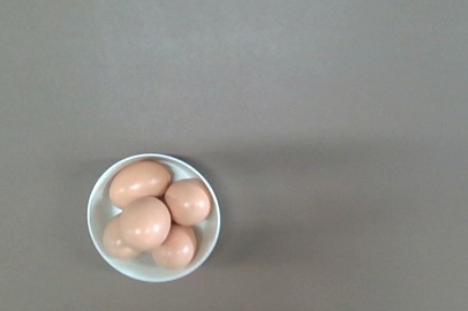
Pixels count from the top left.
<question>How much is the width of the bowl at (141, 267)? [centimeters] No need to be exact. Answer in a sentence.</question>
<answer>Measured across, the bowl at (141, 267) comes to 12 cm.</answer>
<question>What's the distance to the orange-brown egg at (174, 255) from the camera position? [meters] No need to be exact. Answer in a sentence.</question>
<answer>From the lens, the orange-brown egg at (174, 255) is about 0.40 m away.</answer>
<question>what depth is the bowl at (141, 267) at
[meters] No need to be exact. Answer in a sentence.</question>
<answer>The bowl at (141, 267) appears at a camera distance of 0.41 m.</answer>
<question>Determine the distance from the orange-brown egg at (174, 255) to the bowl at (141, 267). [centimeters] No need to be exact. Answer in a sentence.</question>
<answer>In the real scene, the orange-brown egg at (174, 255) and the bowl at (141, 267) are separated by 4 cm, point to point.</answer>
